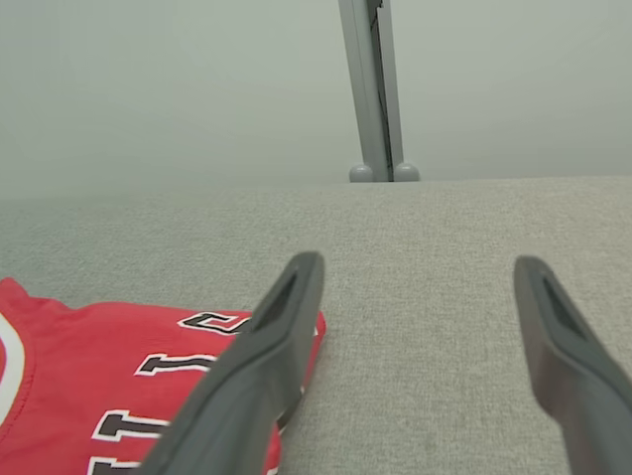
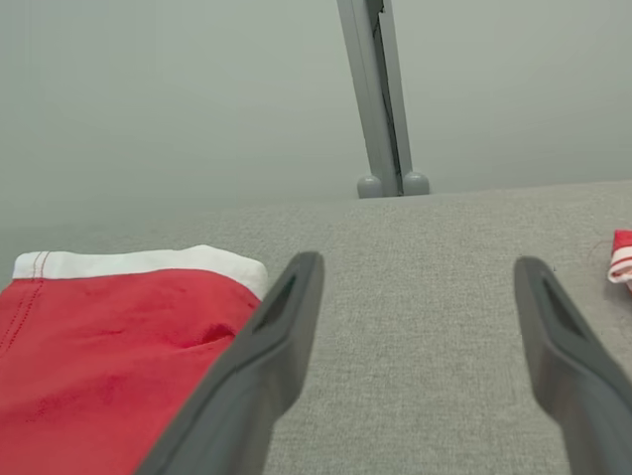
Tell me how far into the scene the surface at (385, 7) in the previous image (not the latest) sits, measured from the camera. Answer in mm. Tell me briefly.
Roughly 623 millimeters from the viewpoint.
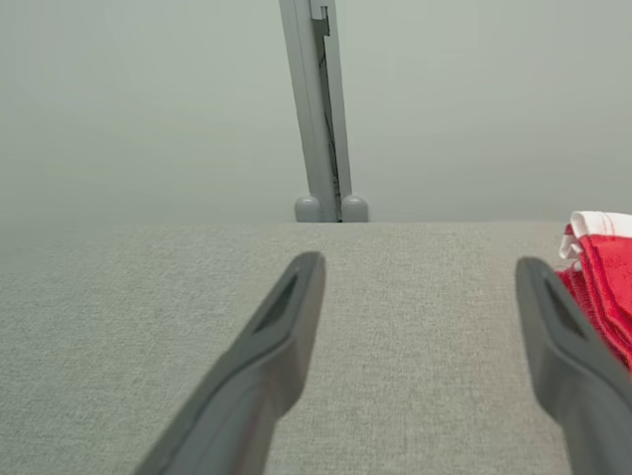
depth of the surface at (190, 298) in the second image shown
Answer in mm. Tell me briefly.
Depth: 279 millimeters.
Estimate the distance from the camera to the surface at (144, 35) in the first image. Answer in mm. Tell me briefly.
Depth: 741 millimeters.
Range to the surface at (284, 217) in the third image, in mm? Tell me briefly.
Depth: 767 millimeters.
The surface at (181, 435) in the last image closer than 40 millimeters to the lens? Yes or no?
No
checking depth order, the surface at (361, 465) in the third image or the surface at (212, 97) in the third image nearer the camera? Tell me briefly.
Closer: the surface at (361, 465) in the third image
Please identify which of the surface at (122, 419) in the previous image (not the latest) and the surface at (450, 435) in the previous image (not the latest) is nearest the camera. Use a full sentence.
The nearer one is the surface at (450, 435) in the previous image (not the latest).
